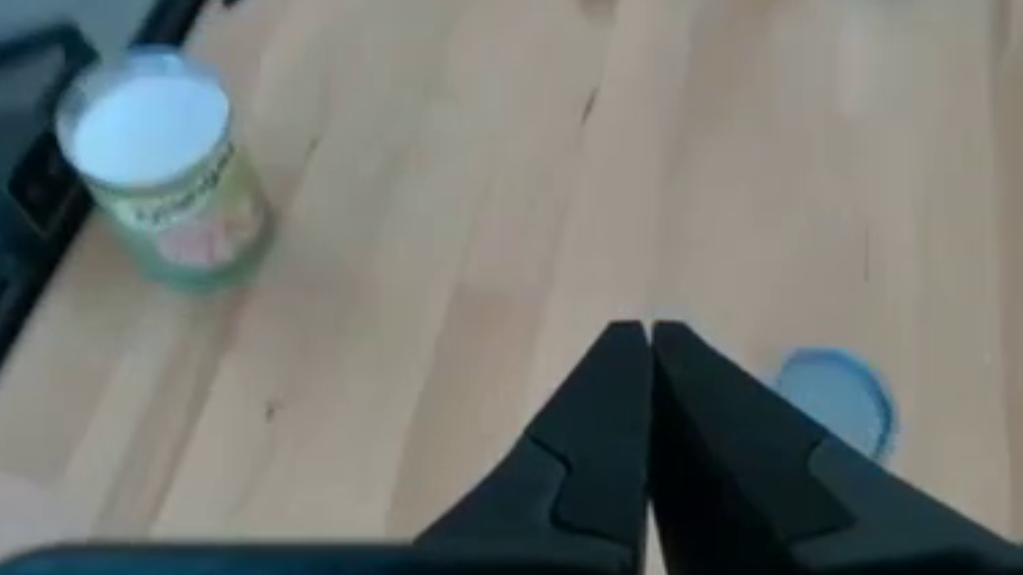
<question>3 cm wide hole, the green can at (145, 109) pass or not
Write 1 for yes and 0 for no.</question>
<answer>0</answer>
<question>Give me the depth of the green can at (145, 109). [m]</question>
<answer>Around 0.364 m.</answer>
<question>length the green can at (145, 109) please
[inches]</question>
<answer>Around 4.4 in.</answer>
